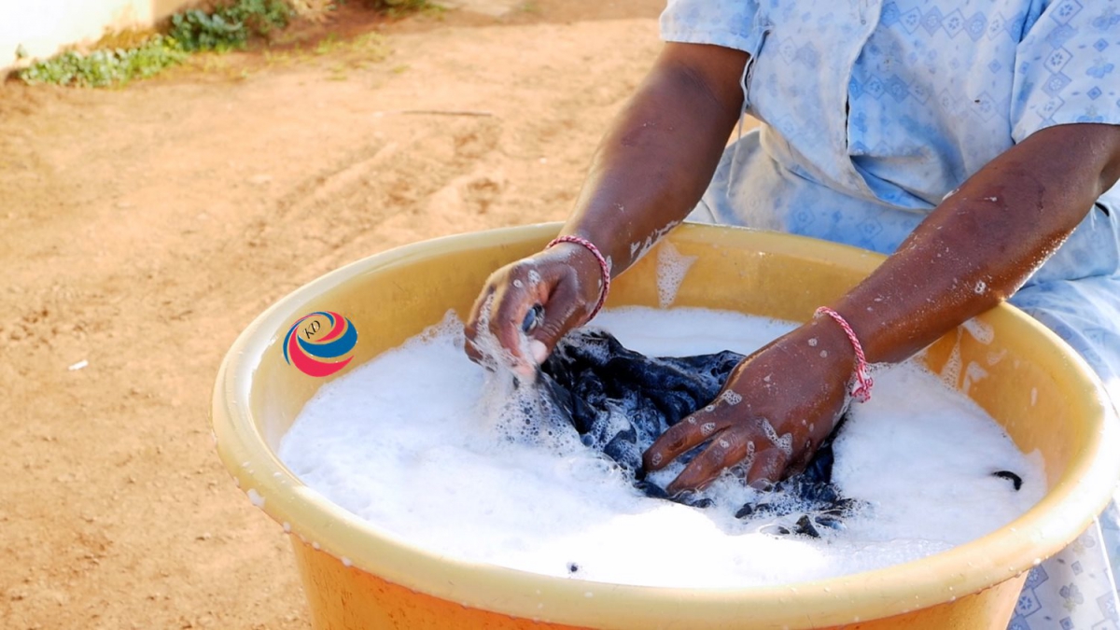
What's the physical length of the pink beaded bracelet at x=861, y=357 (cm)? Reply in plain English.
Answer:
That's around 6.7 centimetres.
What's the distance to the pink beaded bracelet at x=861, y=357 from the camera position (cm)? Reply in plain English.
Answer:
Close to 105.9 centimetres.
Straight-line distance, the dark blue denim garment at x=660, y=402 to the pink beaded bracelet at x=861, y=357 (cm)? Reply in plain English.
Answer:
It's about 15.1 centimetres.
